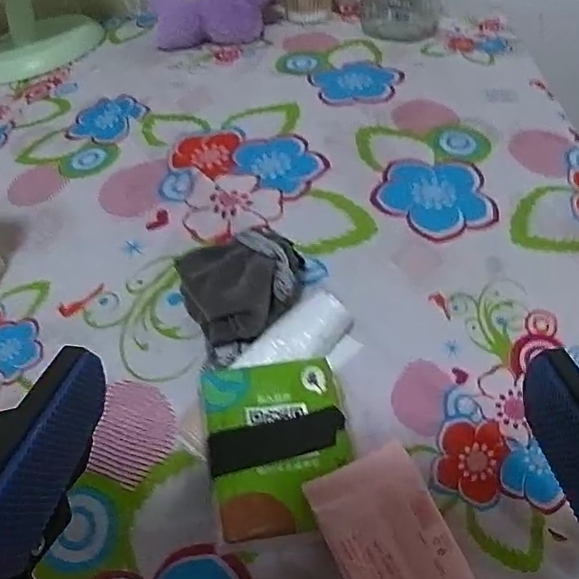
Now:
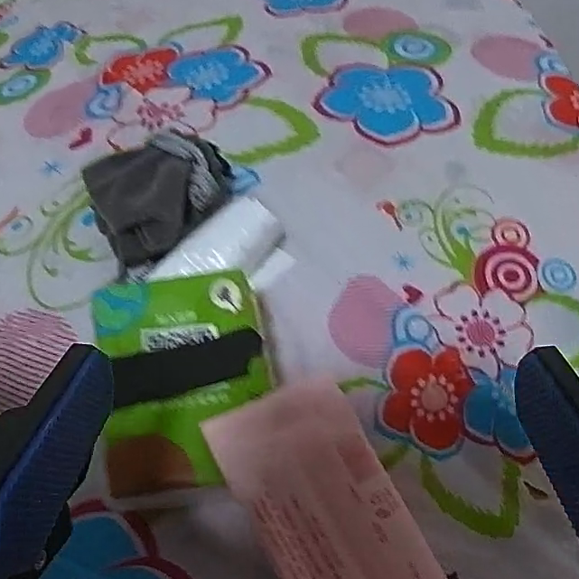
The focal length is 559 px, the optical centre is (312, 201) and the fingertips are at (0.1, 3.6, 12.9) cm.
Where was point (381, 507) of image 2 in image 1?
[440, 547]
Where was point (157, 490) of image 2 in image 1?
[259, 537]
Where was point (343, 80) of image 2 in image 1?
[396, 176]
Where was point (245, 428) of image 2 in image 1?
[334, 488]
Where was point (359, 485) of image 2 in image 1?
[424, 531]
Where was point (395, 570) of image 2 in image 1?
out of view
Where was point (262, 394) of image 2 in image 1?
[347, 461]
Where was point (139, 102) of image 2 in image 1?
[211, 189]
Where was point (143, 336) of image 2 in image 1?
[247, 413]
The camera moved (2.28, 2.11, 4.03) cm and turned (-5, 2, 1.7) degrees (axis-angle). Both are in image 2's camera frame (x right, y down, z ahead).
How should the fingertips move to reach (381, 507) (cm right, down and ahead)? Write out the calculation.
Same point in image 1: (440, 547)
Lens distortion: too large to triangulate
Estimated depth: about 13.3 cm
Right of the camera: about 1.8 cm
Down from the camera: about 8.2 cm
Offset = (right, down, depth) - fingertips = (1.8, 8.2, 13.3) - (0.1, 3.6, 12.9) = (1.7, 4.6, 0.4) cm
Is that point where the fingertips would close? no
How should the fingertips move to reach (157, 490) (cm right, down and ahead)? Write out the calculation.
Same point in image 1: (259, 537)
Lens distortion: too large to triangulate
Estimated depth: about 13.3 cm
Right of the camera: about -4.2 cm
Down from the camera: about 7.9 cm
Offset = (right, down, depth) - fingertips = (-4.2, 7.9, 13.3) - (0.1, 3.6, 12.9) = (-4.3, 4.3, 0.4) cm
Is that point where the fingertips would close? no
